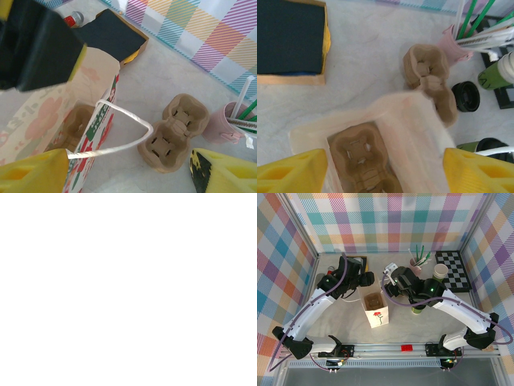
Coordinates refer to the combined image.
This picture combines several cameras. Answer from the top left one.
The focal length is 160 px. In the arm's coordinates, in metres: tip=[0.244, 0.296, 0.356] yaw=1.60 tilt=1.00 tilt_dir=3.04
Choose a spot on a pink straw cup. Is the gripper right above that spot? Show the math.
Pink straw cup: at (224, 120)
Spot straight below the gripper: (102, 181)
Offset right in the picture ≈ 0.291 m
Offset up in the picture ≈ 0.129 m
Picture right, in the arm's axes = (cos(yaw), sin(yaw)) = (cos(1.60), sin(1.60)) = (-0.029, 1.000)
Picture up, in the arm's axes = (-sin(yaw), cos(yaw)) = (-1.000, -0.029)
Move = offset right · picture right + offset up · picture up = 0.291 · (-0.029, 1.000) + 0.129 · (-1.000, -0.029) = (-0.137, 0.287) m
Target = tip + move = (0.244, 0.296) + (-0.137, 0.287) = (0.107, 0.583) m
Distance to move = √((-0.137)² + 0.287²) = 0.318 m
Lined up (within 0.02 m)? 0.318 ≥ 0.02, so no
